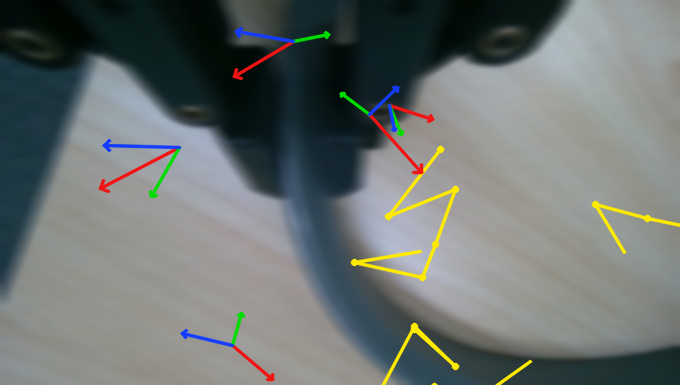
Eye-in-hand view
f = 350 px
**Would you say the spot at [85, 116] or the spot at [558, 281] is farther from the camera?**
spot at [558, 281]

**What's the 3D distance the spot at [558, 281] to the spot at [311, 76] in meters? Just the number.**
0.132

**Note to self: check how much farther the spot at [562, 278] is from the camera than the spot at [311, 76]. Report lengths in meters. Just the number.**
0.062

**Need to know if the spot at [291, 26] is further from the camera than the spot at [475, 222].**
No

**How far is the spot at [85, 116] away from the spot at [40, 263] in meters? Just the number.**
0.072

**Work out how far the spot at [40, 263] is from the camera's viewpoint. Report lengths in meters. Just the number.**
0.141

